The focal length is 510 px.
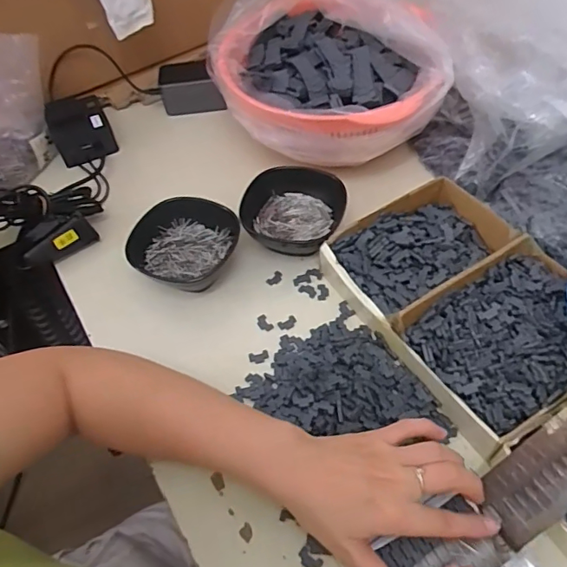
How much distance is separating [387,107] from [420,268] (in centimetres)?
16.4

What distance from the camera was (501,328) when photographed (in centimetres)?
43.4

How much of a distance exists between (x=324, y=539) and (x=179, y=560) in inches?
10.13

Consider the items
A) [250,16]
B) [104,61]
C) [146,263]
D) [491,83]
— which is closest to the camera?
[491,83]

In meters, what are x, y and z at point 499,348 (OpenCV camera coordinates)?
(0.182, 0.054, 0.427)

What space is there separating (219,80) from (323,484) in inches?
17.41

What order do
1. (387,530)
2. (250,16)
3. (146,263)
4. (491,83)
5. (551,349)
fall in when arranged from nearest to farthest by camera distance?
1. (387,530)
2. (551,349)
3. (491,83)
4. (146,263)
5. (250,16)

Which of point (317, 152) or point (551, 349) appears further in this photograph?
point (317, 152)

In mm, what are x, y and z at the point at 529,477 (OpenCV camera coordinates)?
(172, 136, 355)

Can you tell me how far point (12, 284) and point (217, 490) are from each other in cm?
55.8

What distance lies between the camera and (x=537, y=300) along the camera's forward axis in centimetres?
45.6

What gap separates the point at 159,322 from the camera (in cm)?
52.3

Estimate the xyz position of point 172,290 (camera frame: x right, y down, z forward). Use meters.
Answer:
(-0.117, 0.008, 0.535)

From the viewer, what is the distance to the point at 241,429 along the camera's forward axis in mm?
359

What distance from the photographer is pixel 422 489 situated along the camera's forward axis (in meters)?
0.34

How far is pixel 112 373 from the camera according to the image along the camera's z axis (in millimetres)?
390

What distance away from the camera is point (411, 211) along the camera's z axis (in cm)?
54.1

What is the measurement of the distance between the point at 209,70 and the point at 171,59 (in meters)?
0.18

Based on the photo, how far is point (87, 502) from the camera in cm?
100.7

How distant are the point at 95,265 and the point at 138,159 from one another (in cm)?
19.4

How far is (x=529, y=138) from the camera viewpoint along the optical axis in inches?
19.40

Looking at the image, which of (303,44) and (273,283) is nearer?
(273,283)

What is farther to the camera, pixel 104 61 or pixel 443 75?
pixel 104 61
